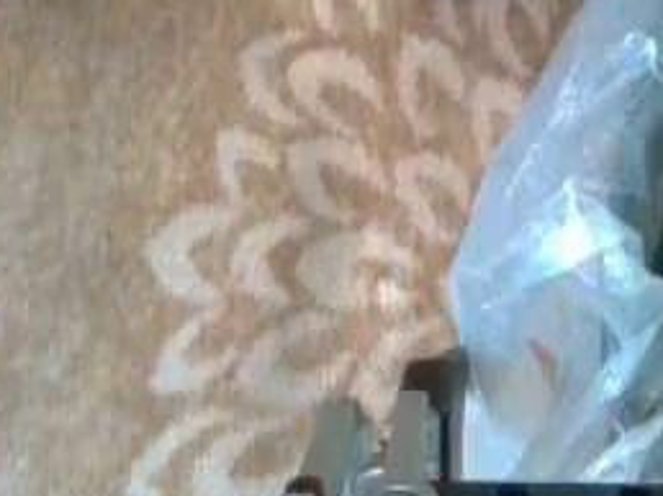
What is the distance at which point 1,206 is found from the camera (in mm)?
540

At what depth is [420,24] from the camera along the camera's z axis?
19.42 inches

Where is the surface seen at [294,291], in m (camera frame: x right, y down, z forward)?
(-0.017, 0.016, 0.466)

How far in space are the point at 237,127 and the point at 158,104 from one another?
55 mm

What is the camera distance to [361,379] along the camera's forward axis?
0.45 m

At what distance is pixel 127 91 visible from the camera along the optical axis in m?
0.54

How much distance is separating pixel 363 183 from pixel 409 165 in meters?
0.03

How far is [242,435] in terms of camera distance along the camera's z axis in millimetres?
451

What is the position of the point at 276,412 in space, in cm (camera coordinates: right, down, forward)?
(-2.5, 6.1, 45.0)

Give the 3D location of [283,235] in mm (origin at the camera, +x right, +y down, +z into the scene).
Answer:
(-24, -7, 479)

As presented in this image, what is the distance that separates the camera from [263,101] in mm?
508

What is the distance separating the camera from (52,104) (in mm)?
555

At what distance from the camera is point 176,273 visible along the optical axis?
0.49m

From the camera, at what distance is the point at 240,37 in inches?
20.83
